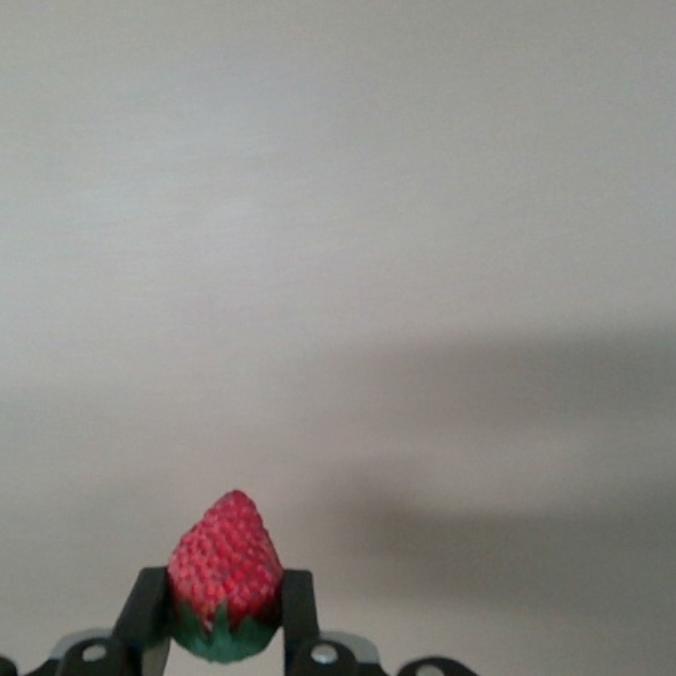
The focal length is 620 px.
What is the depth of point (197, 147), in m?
0.23
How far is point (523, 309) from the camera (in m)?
0.22
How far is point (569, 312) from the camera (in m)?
0.21
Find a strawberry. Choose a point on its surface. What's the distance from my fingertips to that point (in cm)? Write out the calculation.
Where the fingertips would meet: at (228, 606), depth: about 16.4 cm
Strawberry: at (224, 569), depth: about 14.4 cm
Forward = object depth - fingertip depth = 14.4 - 16.4 = -2.0 cm
Right of the fingertips: about 0.0 cm
Down from the fingertips: about -1.6 cm
Straight-line distance = sqrt(forward^2 + right^2 + down^2) = sqrt((-2.0)^2 + 0.0^2 + (-1.6)^2) = 2.6 cm
